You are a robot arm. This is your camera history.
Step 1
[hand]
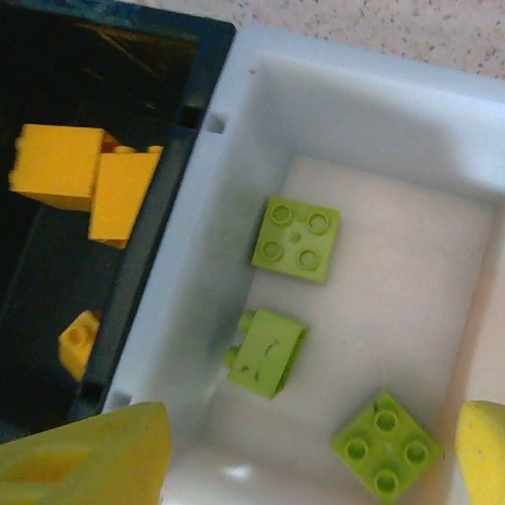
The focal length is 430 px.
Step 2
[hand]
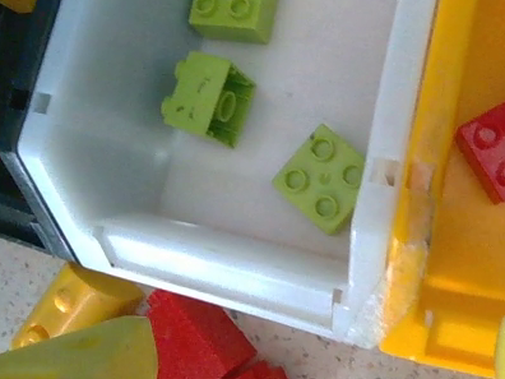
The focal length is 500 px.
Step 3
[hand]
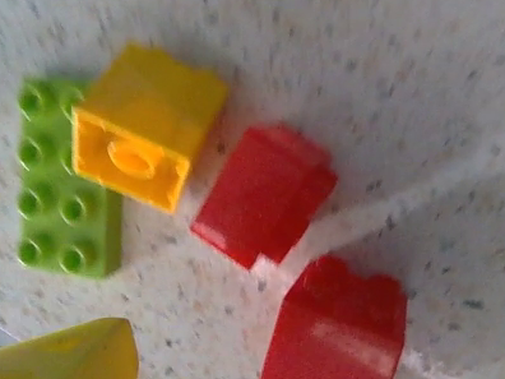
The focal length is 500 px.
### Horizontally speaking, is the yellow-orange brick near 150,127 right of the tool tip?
no

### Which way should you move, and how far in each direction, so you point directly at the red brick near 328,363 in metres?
right: 0.00, down: 0.03

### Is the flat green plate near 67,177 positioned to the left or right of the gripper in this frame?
left

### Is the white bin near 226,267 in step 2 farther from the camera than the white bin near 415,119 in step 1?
yes

